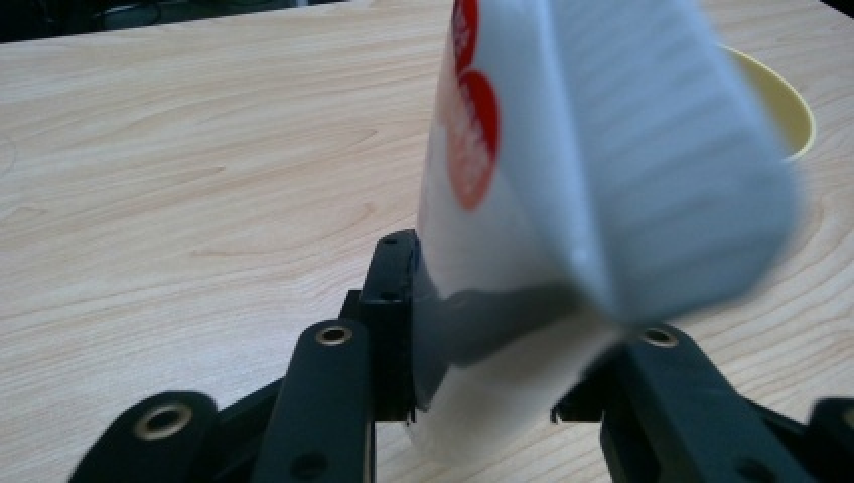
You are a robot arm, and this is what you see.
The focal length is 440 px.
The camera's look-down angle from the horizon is 54 deg.
